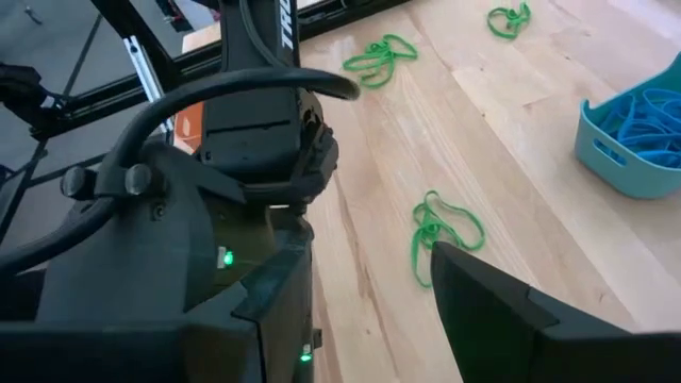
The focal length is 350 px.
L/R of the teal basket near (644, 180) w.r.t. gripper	right
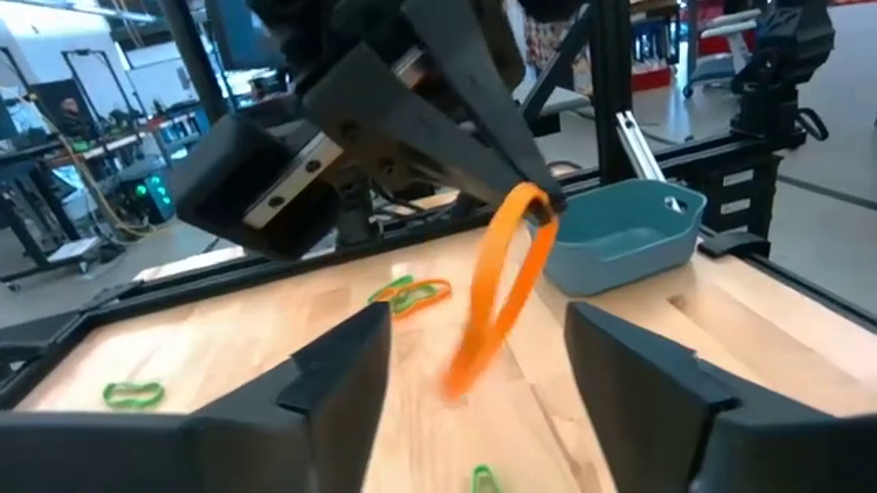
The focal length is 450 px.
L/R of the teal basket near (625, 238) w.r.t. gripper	right
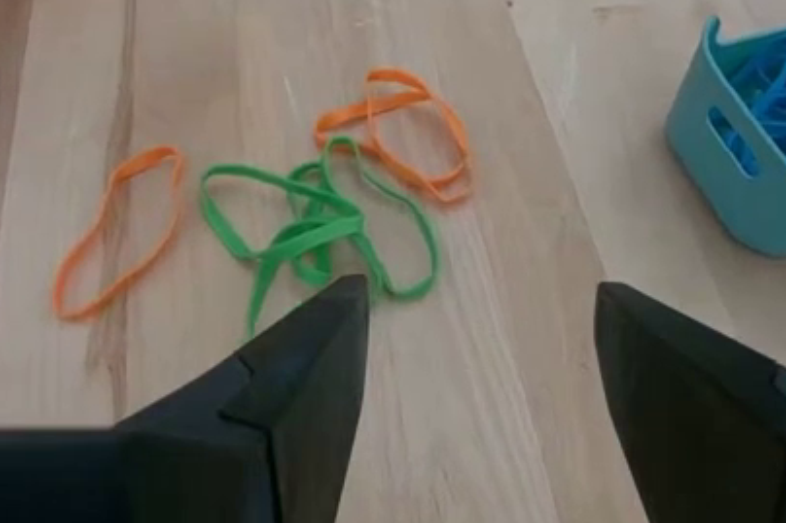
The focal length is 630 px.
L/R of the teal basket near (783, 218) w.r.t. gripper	right
